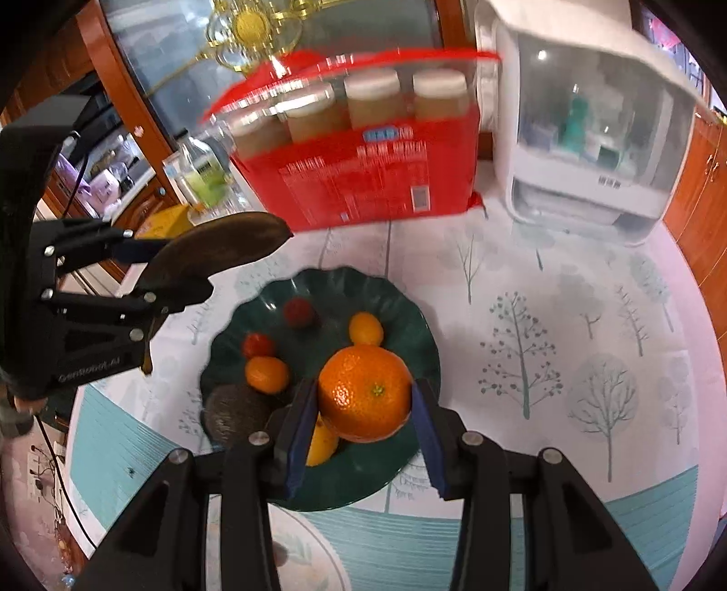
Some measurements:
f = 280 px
Report the depth value at the spot at pixel (515, 349). Use inches. Round it. Don't use digits.
=> Nine inches
Report the depth value at the spot at pixel (252, 354). Use inches. Round it. Don't use digits.
=> Ten inches
Report the depth value at the spot at pixel (510, 258). Use inches. Round it. Don't use digits.
=> Eleven inches
Report the depth value at the spot at pixel (226, 305). Use inches. Round it. Don't use digits.
=> Thirteen inches
Report the depth value at the spot at pixel (570, 451). Use inches. Round it. Don't use digits.
=> Seven inches
Report the depth value at the spot at pixel (383, 352). Use inches. Round it. Don't use digits.
=> Five inches
distance the spot at pixel (226, 305) and the spot at pixel (510, 258)
Use inches. Round it. Don't use digits.
=> Fourteen inches
what depth is the spot at pixel (240, 324) at
Use inches. Round it. Don't use digits.
=> Twelve inches
